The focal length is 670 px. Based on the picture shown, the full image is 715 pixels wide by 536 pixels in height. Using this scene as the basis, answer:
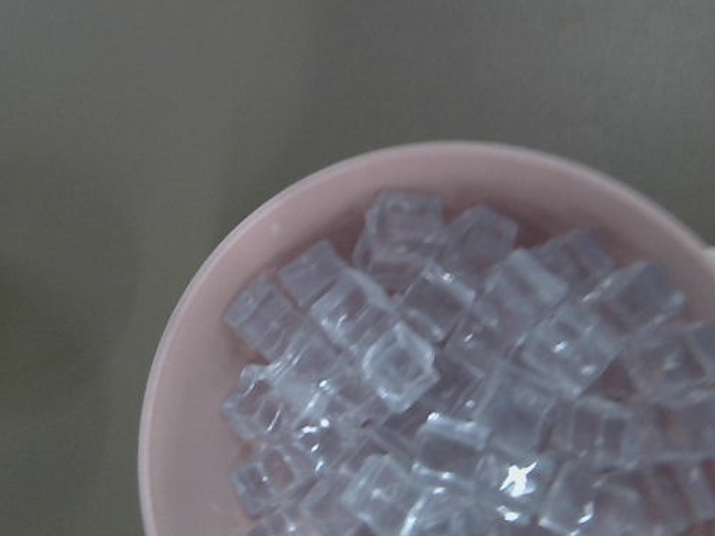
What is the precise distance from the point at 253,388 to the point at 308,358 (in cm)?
2.6

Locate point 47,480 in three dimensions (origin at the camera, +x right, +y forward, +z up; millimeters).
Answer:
(-153, 330, -105)

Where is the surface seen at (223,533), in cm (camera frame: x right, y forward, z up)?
(-4.9, 24.5, -9.6)

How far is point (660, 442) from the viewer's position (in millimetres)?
223

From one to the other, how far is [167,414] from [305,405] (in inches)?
2.04

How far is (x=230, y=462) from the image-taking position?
0.254 meters

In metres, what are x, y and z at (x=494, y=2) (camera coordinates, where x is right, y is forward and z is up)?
(0.065, 0.319, 0.127)

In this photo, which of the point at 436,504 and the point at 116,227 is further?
the point at 116,227

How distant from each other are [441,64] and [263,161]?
0.098 m

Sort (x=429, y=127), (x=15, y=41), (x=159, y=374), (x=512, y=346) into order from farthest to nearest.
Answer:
1. (x=15, y=41)
2. (x=429, y=127)
3. (x=512, y=346)
4. (x=159, y=374)

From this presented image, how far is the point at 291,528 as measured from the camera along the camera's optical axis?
24.9 cm

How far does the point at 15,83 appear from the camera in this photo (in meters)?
0.360

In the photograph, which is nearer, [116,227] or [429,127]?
[429,127]

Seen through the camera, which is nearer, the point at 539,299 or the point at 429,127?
the point at 539,299

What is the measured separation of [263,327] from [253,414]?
3.5cm

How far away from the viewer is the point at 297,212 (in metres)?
0.234

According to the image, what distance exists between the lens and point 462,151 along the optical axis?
22.9 cm

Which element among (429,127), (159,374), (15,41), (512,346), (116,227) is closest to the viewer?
(159,374)

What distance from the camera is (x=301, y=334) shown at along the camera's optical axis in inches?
9.60

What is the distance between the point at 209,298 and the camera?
225mm

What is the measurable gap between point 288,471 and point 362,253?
0.086 metres

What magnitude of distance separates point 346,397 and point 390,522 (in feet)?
0.152

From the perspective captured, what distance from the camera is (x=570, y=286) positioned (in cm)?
23.0
